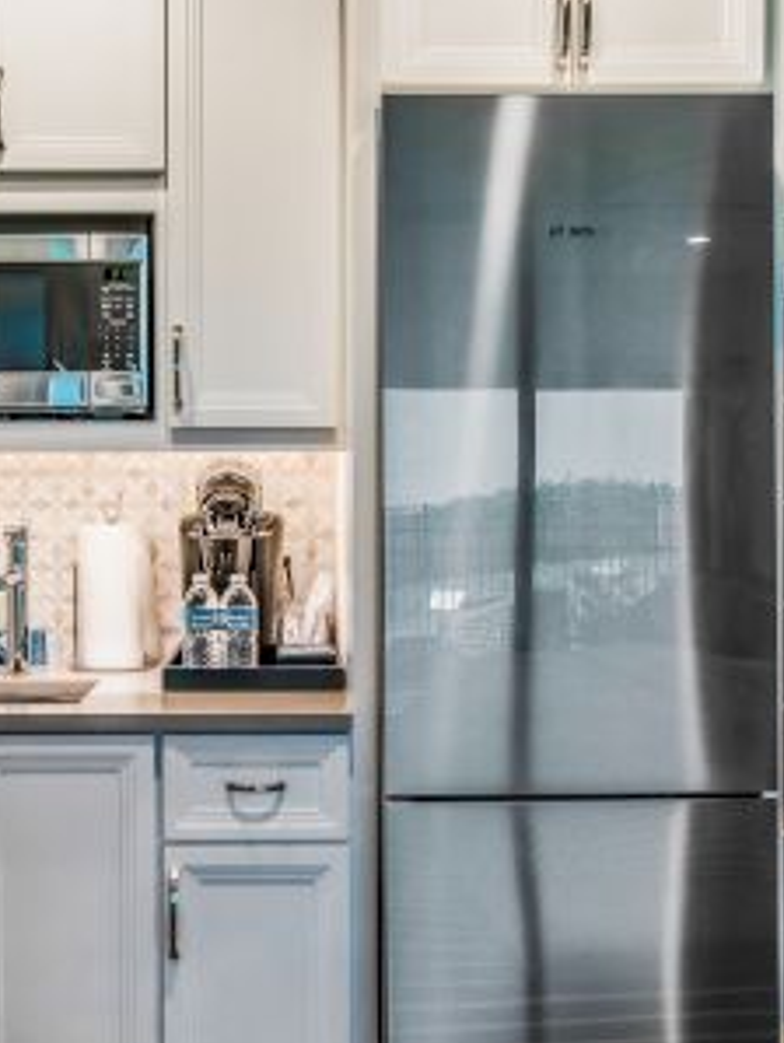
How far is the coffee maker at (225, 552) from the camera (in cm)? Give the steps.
Opposite edges: (253, 476), (260, 661)
Physical size ≈ 36.3 cm
Size in pixels = √((260 - 253)² + (661 - 476)²) = 185 px
Focal length ≈ 1280 px
Depth = focal length · physical size / size in pixels = 1280 · 36.3 / 185 = 251.2 cm
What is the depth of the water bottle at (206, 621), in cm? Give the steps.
Opposite edges: (205, 573), (204, 669)
Physical size ≈ 17.8 cm
Size in pixels = √((205 - 204)² + (669 - 573)²) = 96 px
Depth = focal length · physical size / size in pixels = 1280 · 17.8 / 96 = 237.3 cm
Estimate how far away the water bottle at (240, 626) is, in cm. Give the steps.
Opposite edges: (238, 573), (238, 668)
Physical size ≈ 17.8 cm
Size in pixels = 668 - 573 = 95 px
Depth = focal length · physical size / size in pixels = 1280 · 17.8 / 95 = 239.8 cm
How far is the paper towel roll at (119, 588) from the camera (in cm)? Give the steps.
Opposite edges: (114, 521), (114, 672)
Physical size ≈ 30.1 cm
Size in pixels = 672 - 521 = 151 px
Depth = focal length · physical size / size in pixels = 1280 · 30.1 / 151 = 255.2 cm
